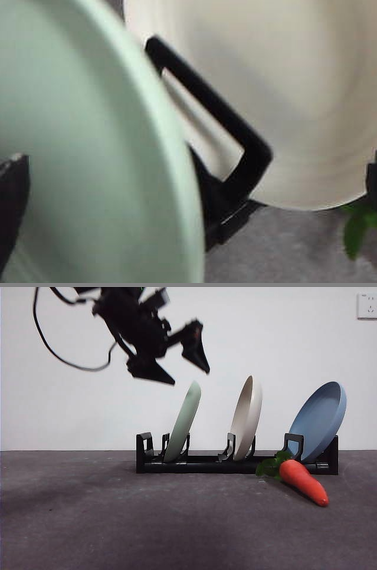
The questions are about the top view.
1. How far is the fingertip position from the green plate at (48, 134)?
11.3 cm
